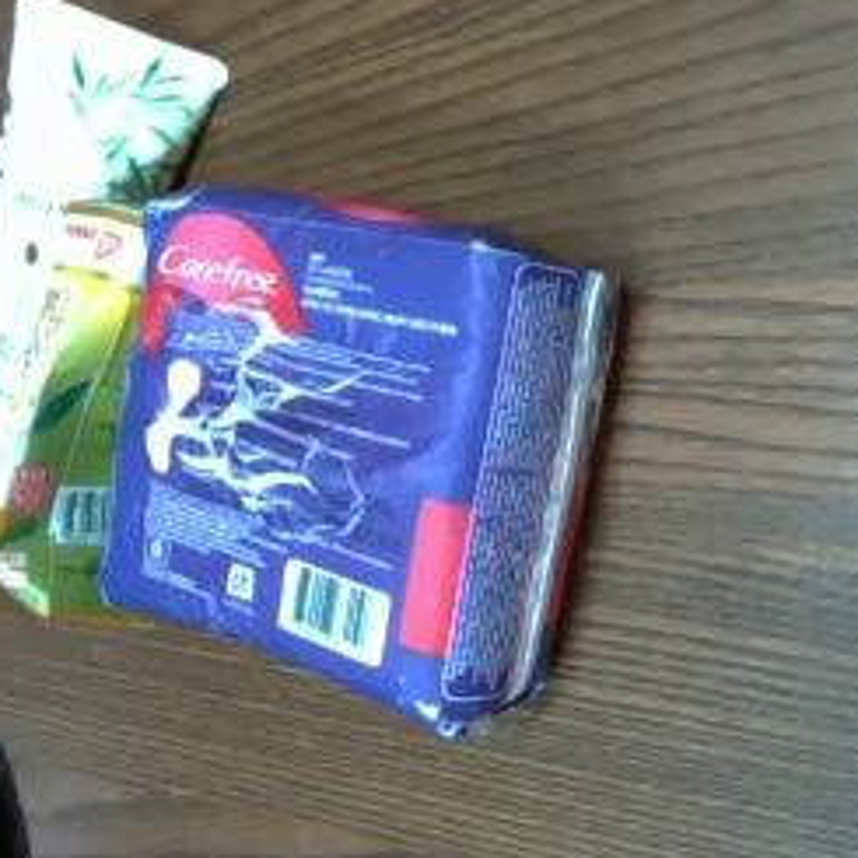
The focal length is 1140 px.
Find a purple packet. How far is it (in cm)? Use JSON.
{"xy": [376, 351], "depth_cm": 28.1}
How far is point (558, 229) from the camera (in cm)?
32.5
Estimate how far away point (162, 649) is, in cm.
39.0
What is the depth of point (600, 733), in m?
0.309
